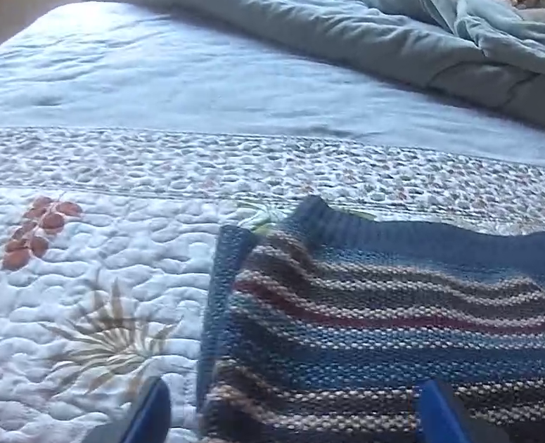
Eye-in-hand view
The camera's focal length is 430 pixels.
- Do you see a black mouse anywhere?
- no
- Where in the image can you see the rumpled grey duvet?
- column 472, row 64
- Calculate the distance from pixel column 309, row 66 to pixel column 534, row 275. Say it as you would aloud.
- sixty-five centimetres
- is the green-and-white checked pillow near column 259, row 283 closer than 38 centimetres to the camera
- can't see any green-and-white checked pillow
- What's the camera depth reading for pixel column 168, row 239? Say it as you would aloud.
- thirty-five centimetres
